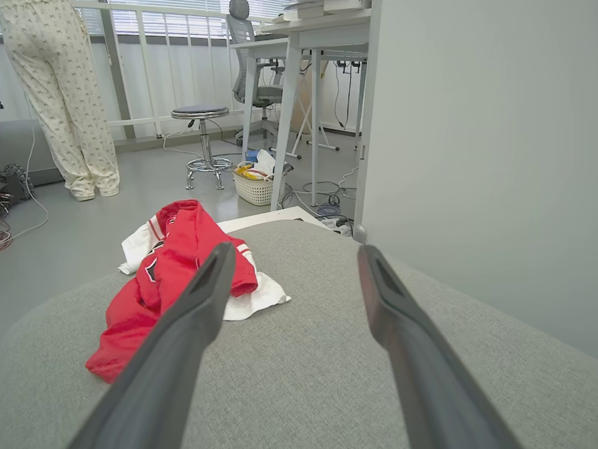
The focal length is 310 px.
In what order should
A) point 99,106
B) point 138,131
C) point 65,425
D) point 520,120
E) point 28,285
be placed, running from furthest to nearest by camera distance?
point 138,131 > point 99,106 > point 28,285 > point 520,120 > point 65,425

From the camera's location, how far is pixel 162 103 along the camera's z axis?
9.119 feet

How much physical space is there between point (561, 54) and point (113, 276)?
70.8 centimetres

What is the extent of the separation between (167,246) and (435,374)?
38.0cm

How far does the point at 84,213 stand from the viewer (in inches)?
62.99

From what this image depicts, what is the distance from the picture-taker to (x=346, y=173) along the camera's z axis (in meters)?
2.068

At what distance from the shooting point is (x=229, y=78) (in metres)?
3.029

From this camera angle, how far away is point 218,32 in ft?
9.234

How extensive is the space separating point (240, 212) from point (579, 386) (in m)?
1.379

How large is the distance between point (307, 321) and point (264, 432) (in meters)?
0.125

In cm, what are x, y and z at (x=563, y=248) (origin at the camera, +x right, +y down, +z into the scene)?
(40.8, 3.8, 48.4)

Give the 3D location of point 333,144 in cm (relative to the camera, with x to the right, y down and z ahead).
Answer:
(30.6, -70.8, 276.1)

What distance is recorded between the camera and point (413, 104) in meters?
0.615

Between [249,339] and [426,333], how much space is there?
0.280 m

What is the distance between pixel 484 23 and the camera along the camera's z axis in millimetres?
476

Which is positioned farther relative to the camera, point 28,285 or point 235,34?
point 235,34

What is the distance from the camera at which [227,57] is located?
2.940 metres

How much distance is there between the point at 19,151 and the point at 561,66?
2.410m

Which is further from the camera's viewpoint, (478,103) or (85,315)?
(478,103)

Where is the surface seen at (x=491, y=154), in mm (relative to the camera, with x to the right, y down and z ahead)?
(324, -119, 529)

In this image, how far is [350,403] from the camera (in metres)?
0.259

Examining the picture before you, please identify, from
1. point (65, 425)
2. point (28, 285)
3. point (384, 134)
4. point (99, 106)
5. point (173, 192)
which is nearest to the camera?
point (65, 425)

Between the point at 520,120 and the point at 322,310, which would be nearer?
the point at 322,310
